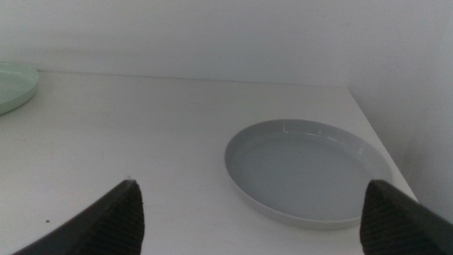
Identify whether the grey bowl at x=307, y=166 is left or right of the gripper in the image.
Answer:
right
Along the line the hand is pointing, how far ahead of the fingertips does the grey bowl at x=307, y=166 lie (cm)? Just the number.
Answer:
27.4
